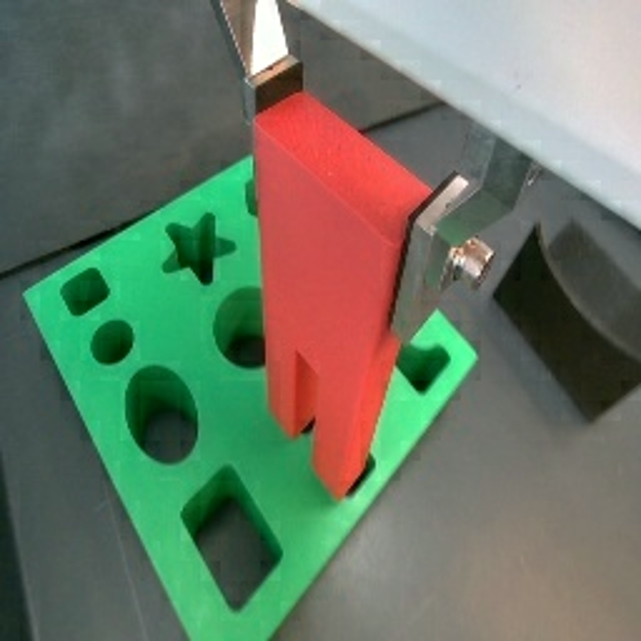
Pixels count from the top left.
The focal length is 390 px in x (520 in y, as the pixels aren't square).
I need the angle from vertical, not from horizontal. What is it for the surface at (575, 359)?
~0 deg

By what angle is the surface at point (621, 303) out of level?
~50 deg

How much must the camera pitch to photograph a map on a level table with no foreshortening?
~36 deg

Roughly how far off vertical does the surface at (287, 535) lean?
~89 deg

